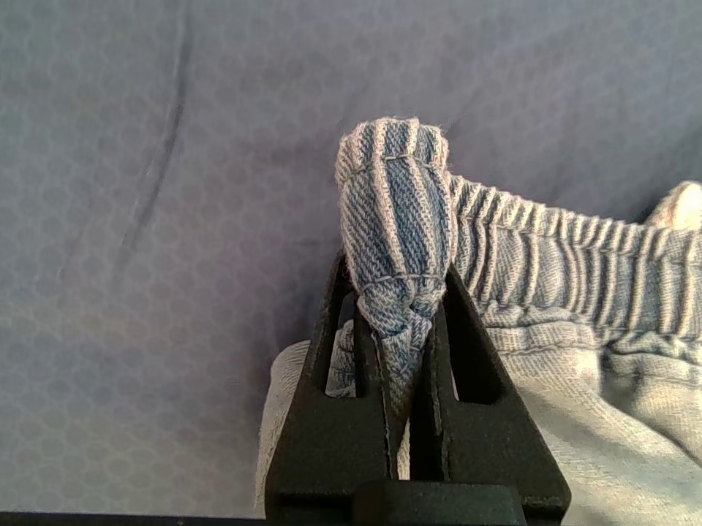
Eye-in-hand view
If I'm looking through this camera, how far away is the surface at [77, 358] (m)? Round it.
0.17 metres.

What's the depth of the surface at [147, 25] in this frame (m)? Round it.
The camera is 0.17 metres from the surface at [147, 25].

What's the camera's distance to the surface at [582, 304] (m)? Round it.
I'd say 0.17 metres.

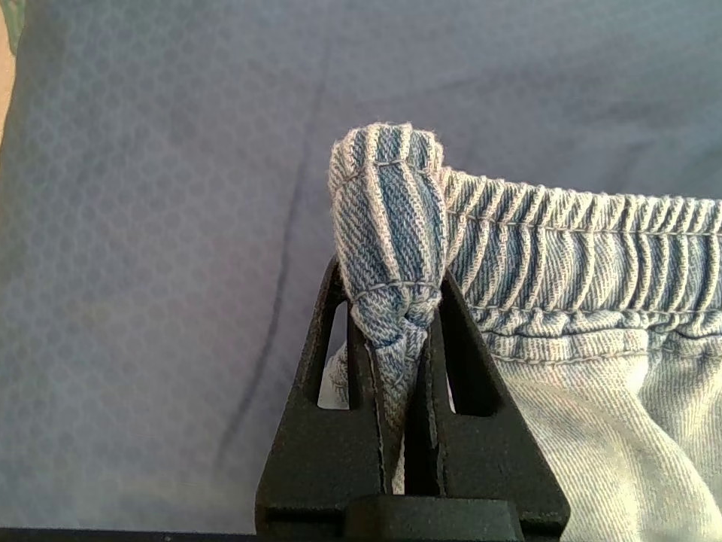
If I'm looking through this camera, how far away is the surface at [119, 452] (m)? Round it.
0.18 metres.

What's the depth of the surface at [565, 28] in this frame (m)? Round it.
The camera is 0.22 metres from the surface at [565, 28].

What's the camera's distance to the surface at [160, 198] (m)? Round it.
I'd say 0.20 metres.

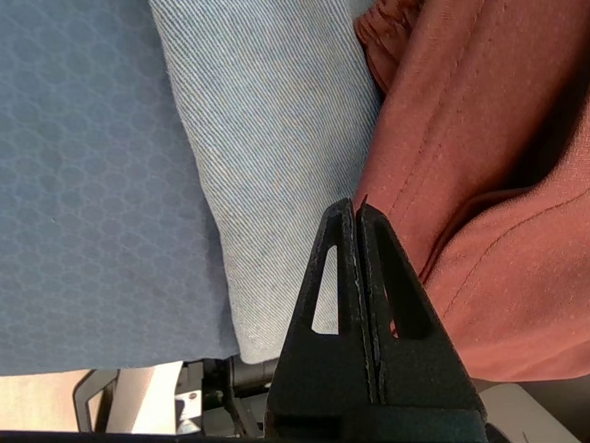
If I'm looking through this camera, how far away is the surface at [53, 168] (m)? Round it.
0.14 metres.

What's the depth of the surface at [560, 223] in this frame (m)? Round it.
The camera is 0.15 metres from the surface at [560, 223].

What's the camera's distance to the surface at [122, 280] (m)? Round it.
I'd say 0.17 metres.

